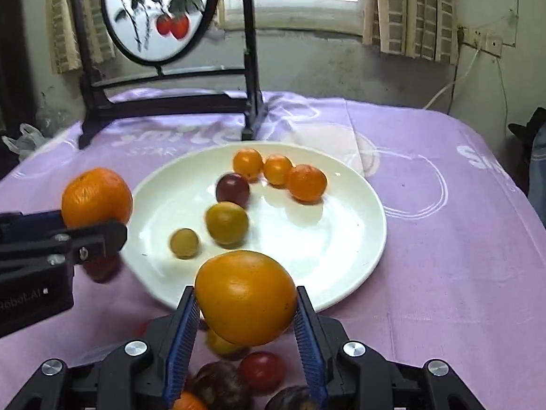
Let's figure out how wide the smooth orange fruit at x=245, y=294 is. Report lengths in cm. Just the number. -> 3.6
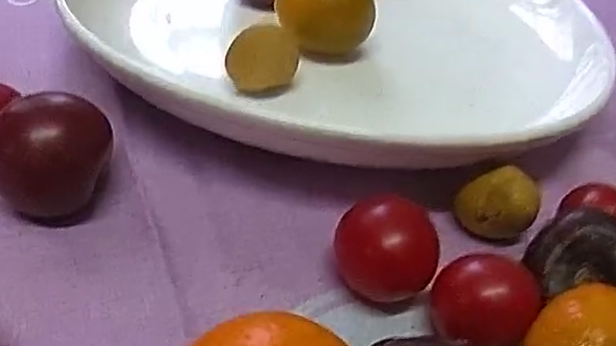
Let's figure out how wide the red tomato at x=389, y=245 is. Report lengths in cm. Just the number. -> 2.9
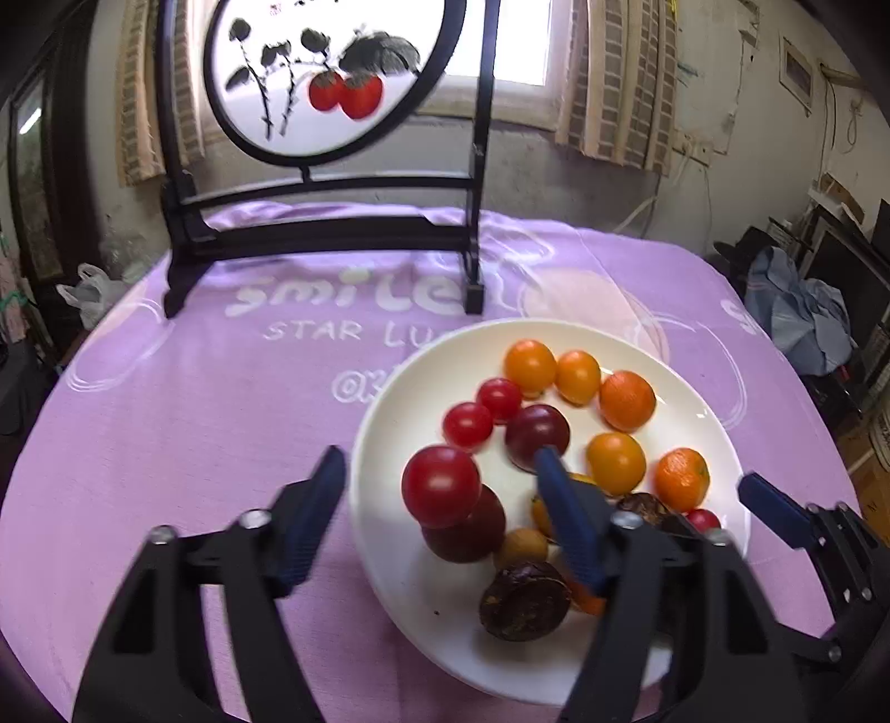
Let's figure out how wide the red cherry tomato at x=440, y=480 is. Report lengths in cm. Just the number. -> 3.1
